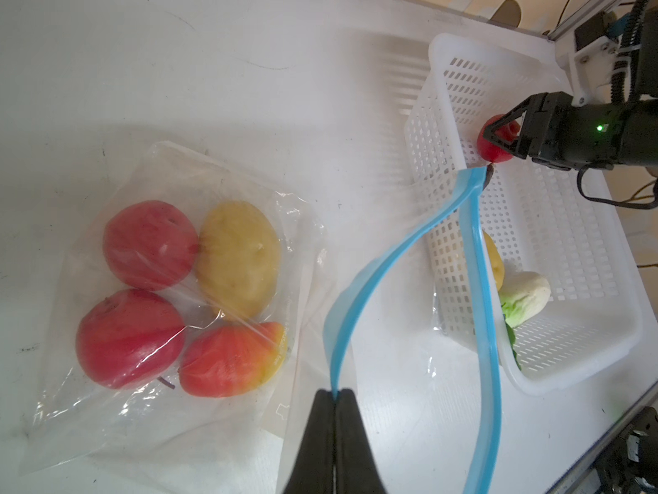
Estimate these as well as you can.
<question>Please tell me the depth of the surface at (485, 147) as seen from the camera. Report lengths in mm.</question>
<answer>415 millimeters from the camera.</answer>
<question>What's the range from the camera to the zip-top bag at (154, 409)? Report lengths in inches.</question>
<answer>It's 8.7 inches away.</answer>
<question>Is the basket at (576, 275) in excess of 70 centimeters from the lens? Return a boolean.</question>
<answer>false</answer>
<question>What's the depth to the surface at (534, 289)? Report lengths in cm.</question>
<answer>33.7 centimeters.</answer>
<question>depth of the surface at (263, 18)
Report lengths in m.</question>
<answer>It's roughly 0.338 meters from the lens.</answer>
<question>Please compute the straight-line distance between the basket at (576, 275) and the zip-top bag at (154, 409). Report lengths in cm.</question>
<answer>It's about 51.4 centimeters.</answer>
